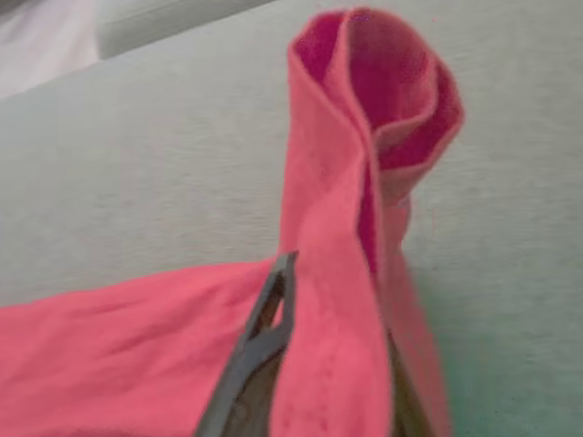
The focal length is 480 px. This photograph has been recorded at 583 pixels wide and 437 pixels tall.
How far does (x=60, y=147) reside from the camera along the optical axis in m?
0.365

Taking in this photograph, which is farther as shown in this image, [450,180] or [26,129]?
[26,129]

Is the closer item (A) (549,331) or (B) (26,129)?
(A) (549,331)

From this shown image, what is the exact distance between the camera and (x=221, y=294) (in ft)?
0.654

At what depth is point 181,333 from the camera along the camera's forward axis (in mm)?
200

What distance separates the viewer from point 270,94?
301 millimetres

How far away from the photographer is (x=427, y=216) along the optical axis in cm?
21.2

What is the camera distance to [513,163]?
0.683 ft

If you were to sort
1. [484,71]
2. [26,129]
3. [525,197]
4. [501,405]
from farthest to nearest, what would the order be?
[26,129], [484,71], [525,197], [501,405]

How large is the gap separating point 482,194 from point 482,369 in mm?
73

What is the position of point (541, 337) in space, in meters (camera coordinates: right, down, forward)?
(0.088, 0.042, 0.170)

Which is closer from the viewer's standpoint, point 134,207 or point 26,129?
point 134,207

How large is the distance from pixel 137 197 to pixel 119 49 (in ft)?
1.379

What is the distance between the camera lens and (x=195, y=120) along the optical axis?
1.037 ft

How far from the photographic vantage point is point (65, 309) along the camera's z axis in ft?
0.745

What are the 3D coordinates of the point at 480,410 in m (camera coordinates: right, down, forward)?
(0.065, 0.065, 0.168)

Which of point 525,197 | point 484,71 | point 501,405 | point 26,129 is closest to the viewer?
point 501,405

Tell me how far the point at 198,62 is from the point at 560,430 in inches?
12.64

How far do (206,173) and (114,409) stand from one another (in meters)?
0.135

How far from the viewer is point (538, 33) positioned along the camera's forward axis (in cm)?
24.7

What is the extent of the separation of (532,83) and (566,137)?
0.127 feet

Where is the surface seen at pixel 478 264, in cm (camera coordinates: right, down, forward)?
(7.5, 1.8, 19.1)

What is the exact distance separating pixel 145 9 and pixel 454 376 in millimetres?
581
